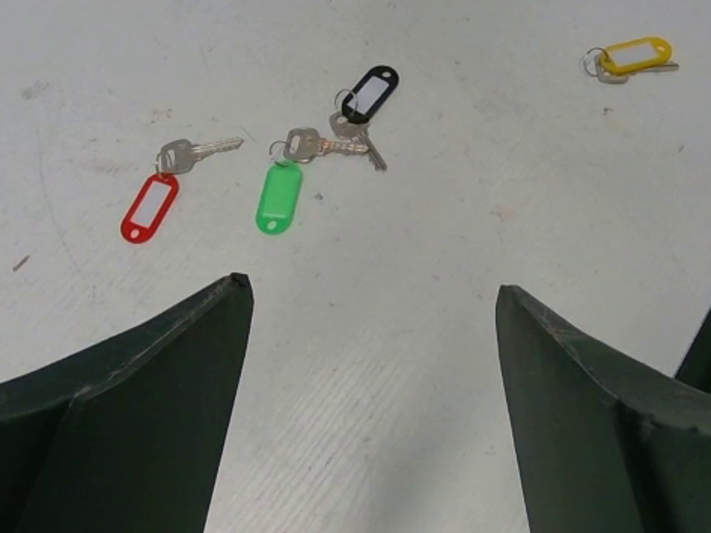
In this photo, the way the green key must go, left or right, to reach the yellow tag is right.
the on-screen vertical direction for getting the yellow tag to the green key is down
